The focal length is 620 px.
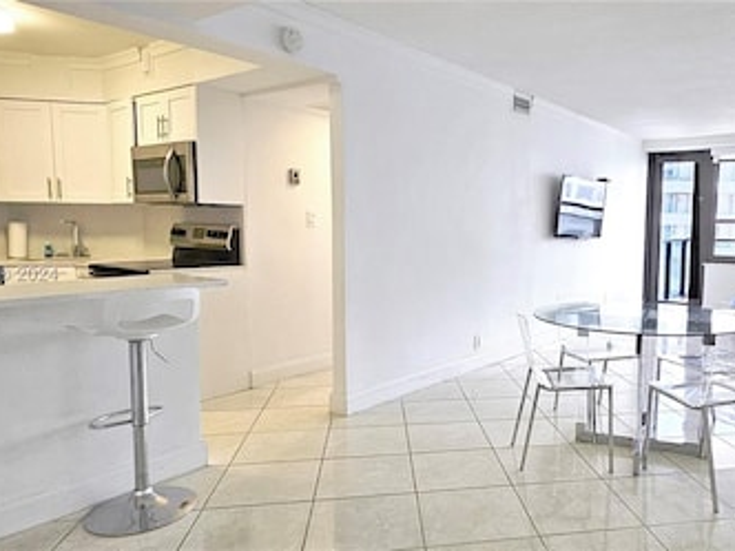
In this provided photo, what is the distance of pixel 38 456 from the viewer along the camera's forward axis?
265 cm

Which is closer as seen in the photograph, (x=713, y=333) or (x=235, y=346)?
(x=713, y=333)

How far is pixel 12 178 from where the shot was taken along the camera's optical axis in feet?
16.0

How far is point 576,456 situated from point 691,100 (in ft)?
11.3

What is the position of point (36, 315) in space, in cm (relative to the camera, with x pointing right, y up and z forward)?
(-122, -15, 261)

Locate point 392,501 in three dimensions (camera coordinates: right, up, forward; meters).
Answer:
(0.12, -0.95, 2.63)

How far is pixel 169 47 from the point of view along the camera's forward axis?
14.2 feet

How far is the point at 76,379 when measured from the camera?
273 centimetres

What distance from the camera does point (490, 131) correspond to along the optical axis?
4.62 metres

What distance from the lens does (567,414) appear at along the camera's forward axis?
361 centimetres

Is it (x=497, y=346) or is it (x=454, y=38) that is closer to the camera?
(x=454, y=38)

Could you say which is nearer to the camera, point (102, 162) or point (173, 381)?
point (173, 381)

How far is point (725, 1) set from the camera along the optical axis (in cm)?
265

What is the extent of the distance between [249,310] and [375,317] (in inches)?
41.7

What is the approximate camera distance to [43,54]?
4.79 meters

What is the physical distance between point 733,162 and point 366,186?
203 inches

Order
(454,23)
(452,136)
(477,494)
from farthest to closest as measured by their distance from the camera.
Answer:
1. (452,136)
2. (454,23)
3. (477,494)

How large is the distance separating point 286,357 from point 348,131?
1913 millimetres

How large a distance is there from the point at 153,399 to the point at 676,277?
21.1 ft

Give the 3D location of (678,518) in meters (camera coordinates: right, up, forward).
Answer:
(1.23, -0.97, 2.27)

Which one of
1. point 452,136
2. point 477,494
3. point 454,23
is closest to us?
point 477,494

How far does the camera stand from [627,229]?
683 cm

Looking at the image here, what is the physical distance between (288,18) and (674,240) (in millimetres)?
5754
